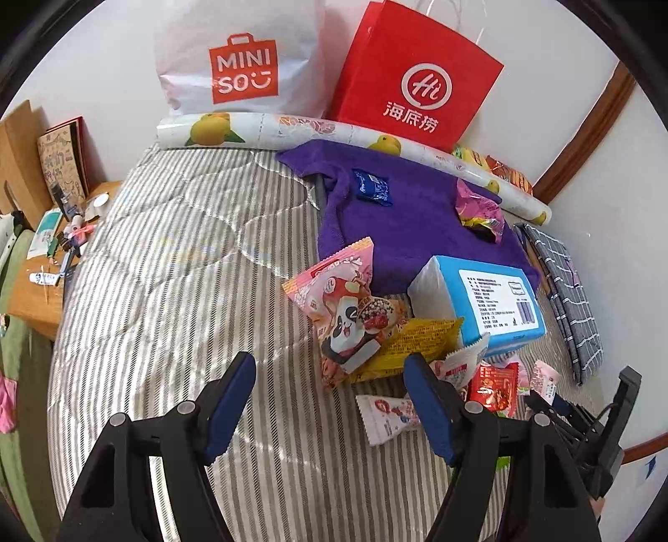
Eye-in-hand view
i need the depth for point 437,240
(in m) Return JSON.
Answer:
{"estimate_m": 0.31}
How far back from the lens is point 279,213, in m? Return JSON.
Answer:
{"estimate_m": 0.26}
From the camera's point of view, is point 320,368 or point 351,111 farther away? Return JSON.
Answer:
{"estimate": "point 351,111"}
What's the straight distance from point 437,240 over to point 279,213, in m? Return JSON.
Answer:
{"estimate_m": 0.20}
